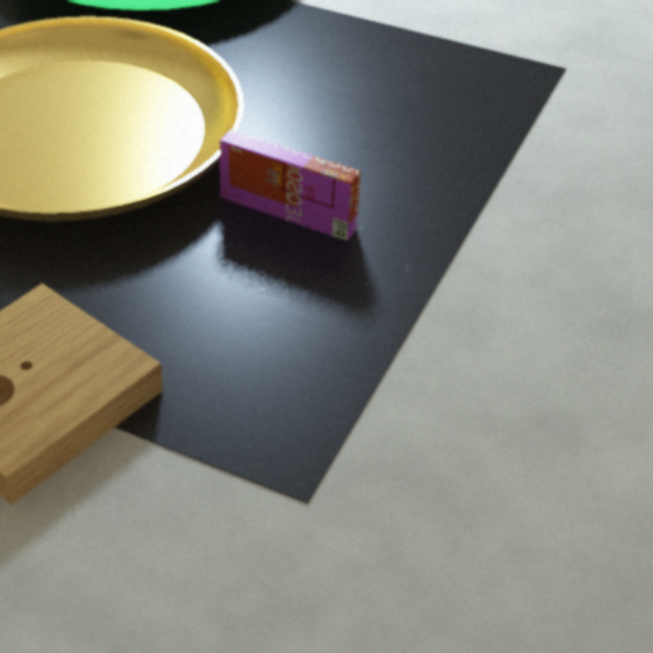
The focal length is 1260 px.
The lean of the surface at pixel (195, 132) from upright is 90°.
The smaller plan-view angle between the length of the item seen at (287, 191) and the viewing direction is 66°.
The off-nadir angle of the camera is 47°.
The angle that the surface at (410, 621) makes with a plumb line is 90°.
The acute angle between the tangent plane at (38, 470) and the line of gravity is 0°.
